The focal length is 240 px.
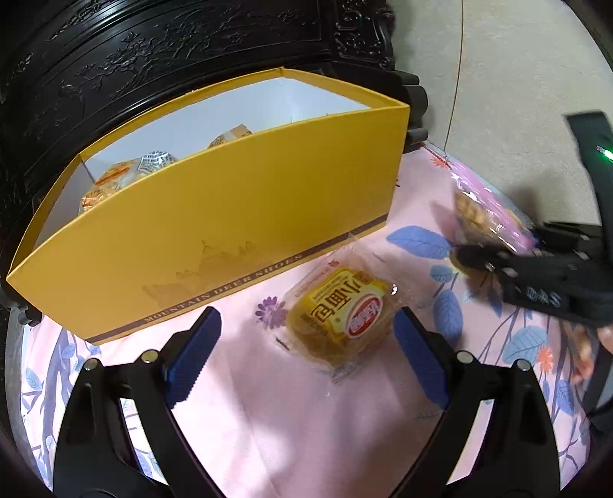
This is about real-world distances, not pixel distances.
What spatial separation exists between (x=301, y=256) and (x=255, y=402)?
0.12 metres

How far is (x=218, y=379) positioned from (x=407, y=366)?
13.2 cm

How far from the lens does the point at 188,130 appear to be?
264 mm

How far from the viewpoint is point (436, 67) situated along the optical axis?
241 millimetres

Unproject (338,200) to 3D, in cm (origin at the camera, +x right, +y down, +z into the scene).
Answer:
(2.2, -3.0, 15.9)

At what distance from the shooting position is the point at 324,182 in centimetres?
14.2

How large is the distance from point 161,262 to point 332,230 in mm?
124

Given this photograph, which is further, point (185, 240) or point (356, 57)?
point (356, 57)

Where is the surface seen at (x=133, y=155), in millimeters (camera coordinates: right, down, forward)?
(-238, -122, 244)

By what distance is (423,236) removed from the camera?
8.10 inches

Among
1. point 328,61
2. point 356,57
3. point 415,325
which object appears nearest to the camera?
point 415,325

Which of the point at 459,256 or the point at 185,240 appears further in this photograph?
the point at 459,256

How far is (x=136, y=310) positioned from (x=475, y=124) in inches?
17.46

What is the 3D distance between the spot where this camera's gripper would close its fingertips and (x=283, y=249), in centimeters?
5.2

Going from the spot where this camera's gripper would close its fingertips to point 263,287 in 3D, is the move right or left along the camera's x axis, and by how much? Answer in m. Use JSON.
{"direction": "left", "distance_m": 0.035}

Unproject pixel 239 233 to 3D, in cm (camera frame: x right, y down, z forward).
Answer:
(-4.1, -0.6, 13.9)

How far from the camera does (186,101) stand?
23.4cm

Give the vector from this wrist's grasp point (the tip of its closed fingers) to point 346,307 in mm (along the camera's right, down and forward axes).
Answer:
(24, 2, 3)

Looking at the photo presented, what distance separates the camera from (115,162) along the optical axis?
234 millimetres

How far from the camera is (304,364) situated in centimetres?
14.4

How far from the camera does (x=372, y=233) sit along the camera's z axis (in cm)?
21.2

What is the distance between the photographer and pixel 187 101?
235mm

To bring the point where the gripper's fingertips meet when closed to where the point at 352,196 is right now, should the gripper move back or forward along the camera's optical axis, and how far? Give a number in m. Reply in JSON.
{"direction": "forward", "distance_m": 0.032}

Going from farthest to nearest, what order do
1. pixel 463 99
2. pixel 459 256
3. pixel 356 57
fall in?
pixel 356 57, pixel 463 99, pixel 459 256

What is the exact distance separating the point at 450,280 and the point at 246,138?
0.614 ft

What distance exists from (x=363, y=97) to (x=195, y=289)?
0.647 feet
